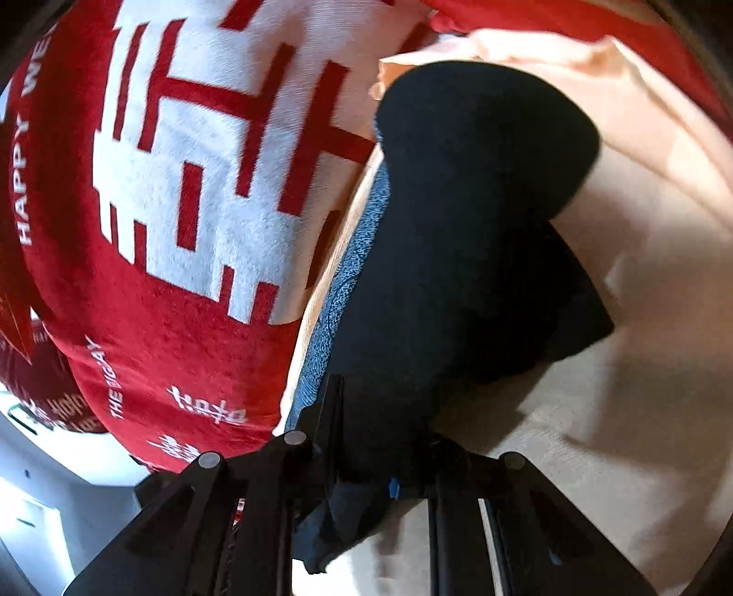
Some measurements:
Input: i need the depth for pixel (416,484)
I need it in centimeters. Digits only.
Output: 6.5
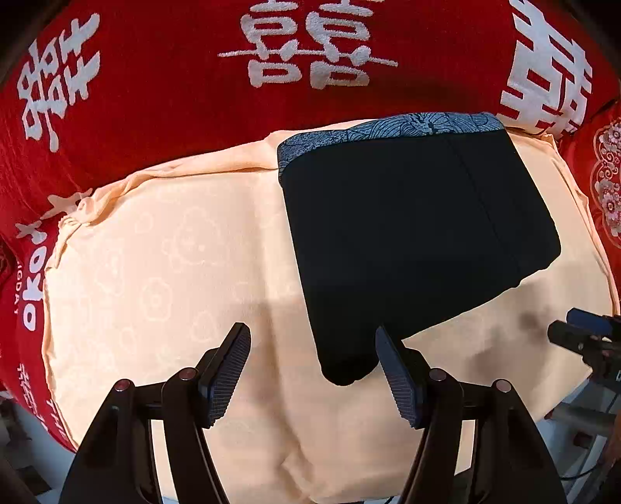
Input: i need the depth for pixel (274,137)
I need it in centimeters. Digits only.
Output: 27.7
